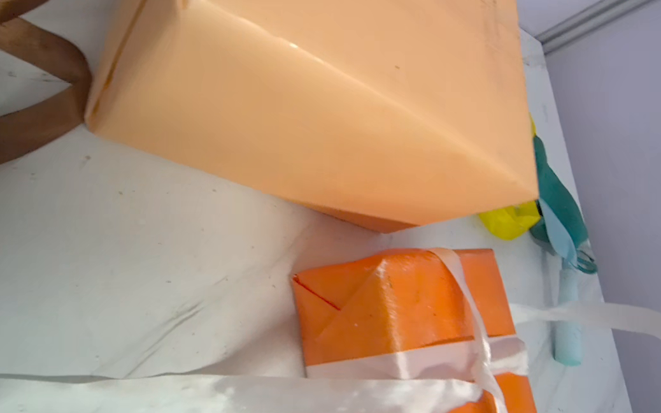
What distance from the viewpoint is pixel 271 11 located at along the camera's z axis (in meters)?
0.152

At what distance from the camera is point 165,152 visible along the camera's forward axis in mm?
238

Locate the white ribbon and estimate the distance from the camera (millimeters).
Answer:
(155, 396), 215 millimeters

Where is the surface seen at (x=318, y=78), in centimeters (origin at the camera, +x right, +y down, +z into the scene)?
(-0.6, -4.8, 17.3)

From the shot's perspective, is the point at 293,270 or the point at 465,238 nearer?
the point at 293,270

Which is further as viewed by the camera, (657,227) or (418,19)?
(657,227)

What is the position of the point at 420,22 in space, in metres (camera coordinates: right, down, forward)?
(0.045, -0.087, 0.222)

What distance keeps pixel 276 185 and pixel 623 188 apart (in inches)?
26.79

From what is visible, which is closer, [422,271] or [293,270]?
[422,271]

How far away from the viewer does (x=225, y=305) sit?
255 mm

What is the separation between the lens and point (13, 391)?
176mm

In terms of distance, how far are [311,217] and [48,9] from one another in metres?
0.202

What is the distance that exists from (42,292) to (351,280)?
0.160 m

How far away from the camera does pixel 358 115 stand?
0.645ft

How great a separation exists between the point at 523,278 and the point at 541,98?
0.321 metres

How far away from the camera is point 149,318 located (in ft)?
0.730

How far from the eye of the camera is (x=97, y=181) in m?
0.221

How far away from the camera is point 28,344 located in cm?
18.3
